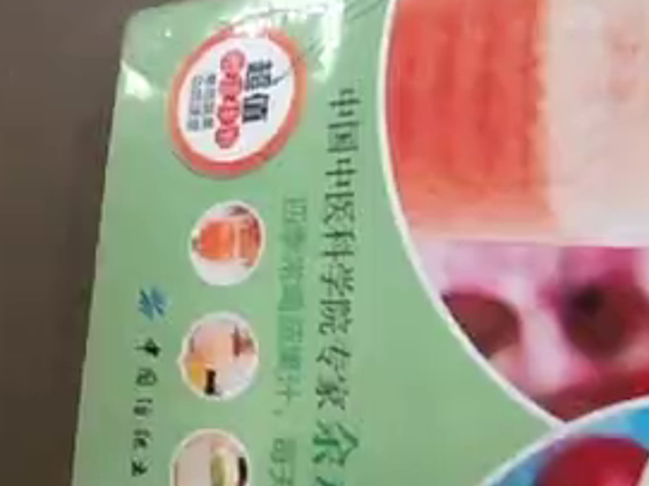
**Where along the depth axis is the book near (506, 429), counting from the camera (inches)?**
roughly 6.0in

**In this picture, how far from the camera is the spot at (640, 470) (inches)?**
roughly 5.6in

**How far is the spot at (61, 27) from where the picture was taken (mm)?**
roughly 280mm

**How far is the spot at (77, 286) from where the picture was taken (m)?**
roughly 0.251m

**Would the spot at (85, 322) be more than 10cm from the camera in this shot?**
yes

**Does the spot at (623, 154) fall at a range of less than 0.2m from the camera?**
yes

